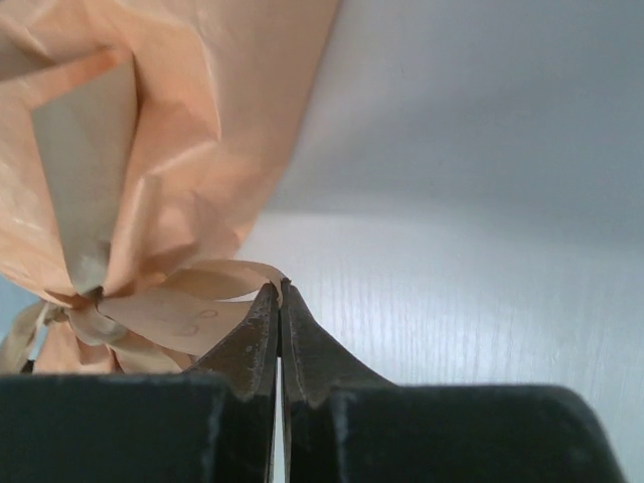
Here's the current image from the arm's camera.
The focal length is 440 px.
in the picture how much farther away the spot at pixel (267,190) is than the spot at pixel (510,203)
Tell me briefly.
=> The spot at pixel (267,190) is farther by 1.2 inches.
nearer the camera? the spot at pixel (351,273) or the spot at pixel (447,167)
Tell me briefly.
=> The spot at pixel (447,167) is in front.
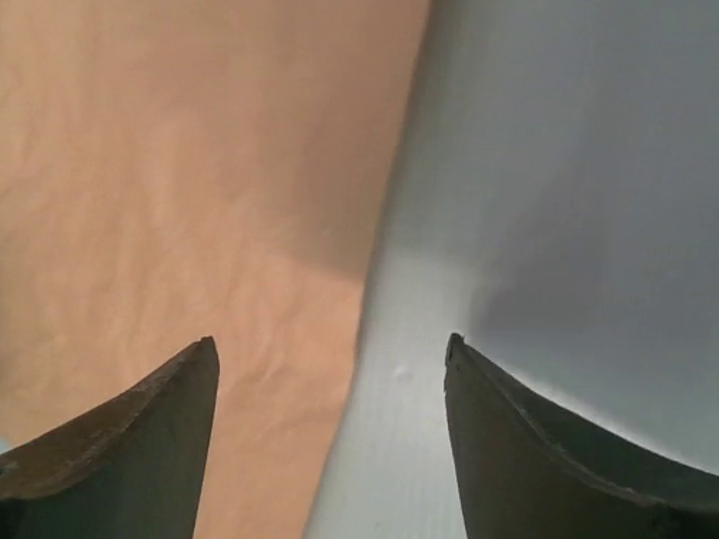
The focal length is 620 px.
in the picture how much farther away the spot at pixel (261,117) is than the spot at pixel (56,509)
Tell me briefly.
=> The spot at pixel (261,117) is farther by 4.2 inches.
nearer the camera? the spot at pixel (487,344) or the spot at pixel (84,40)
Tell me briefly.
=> The spot at pixel (487,344) is in front.
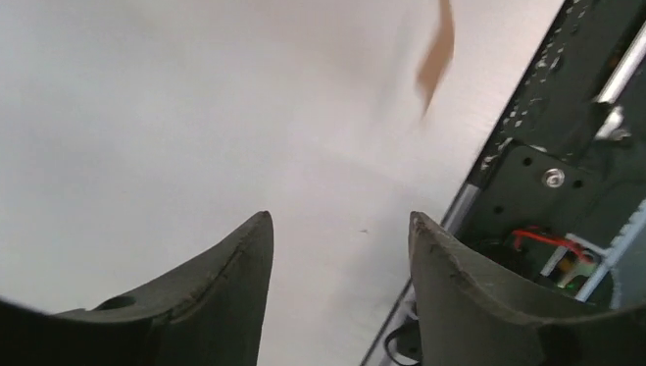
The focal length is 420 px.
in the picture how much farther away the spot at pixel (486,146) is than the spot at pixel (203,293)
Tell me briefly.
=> The spot at pixel (486,146) is farther by 8.5 inches.
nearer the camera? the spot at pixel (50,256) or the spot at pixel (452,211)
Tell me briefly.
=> The spot at pixel (452,211) is in front.
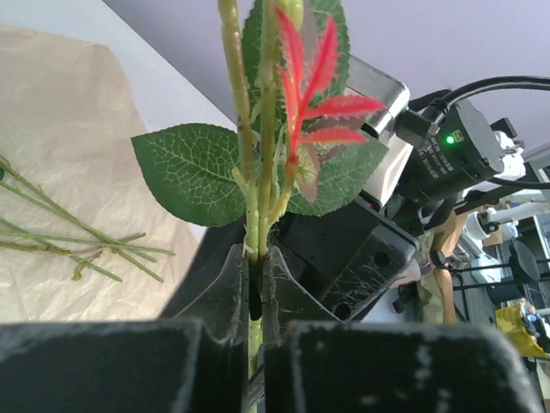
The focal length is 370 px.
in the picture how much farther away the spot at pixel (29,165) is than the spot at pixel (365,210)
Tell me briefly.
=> The spot at pixel (29,165) is farther by 12.2 inches.
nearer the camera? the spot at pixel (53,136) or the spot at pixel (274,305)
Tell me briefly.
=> The spot at pixel (274,305) is in front.
